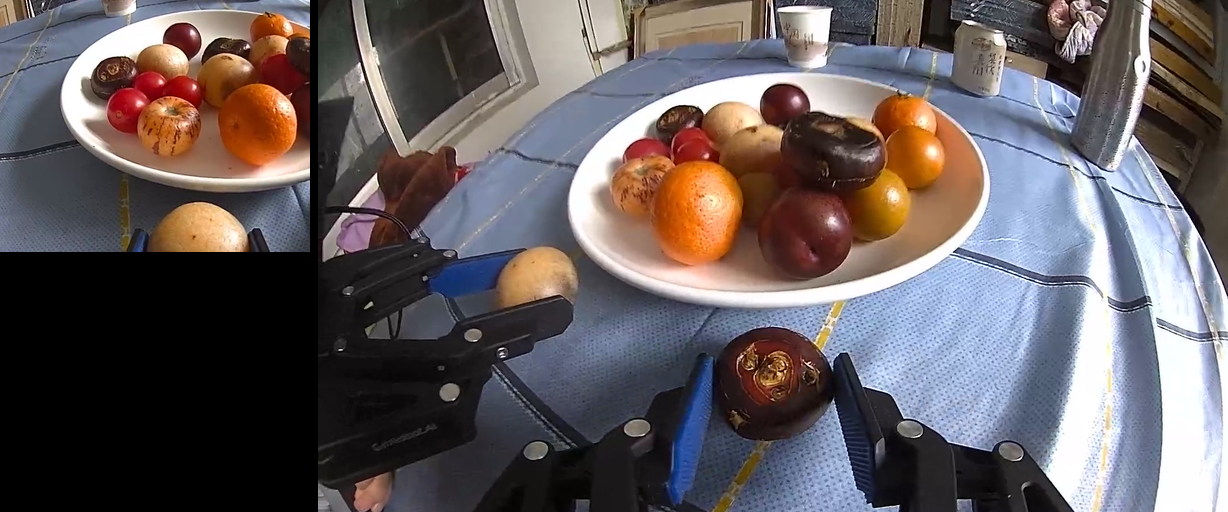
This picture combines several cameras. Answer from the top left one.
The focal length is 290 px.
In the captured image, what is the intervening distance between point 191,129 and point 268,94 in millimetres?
49

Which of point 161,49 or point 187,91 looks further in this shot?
point 161,49

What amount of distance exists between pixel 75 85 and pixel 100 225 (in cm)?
11.6

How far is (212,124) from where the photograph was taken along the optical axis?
0.202 meters

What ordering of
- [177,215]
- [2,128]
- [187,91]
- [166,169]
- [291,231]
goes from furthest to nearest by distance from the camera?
[2,128]
[187,91]
[166,169]
[291,231]
[177,215]

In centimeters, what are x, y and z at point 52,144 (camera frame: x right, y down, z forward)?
(-8.6, 1.3, 22.8)

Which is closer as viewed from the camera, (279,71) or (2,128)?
(279,71)

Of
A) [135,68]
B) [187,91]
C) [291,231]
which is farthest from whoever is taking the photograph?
[135,68]

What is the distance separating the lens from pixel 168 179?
0.445 ft

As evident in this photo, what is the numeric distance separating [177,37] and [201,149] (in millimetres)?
130

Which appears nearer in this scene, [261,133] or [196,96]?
[261,133]

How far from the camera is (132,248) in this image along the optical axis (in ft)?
0.333

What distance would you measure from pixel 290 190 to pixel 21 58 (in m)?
0.393

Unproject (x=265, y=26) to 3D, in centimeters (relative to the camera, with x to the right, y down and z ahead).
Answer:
(10.5, -10.1, 25.7)

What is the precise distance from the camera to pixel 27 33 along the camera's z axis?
18.80 inches

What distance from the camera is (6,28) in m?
0.534

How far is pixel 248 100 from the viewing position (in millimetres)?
148

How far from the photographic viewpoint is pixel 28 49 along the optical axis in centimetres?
41.2

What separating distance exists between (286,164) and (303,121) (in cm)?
3.1

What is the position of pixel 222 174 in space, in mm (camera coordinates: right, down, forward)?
(40, 28, 164)

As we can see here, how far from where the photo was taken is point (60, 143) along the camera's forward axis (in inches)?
8.94

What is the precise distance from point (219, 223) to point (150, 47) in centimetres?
17.5

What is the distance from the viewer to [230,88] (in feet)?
0.638
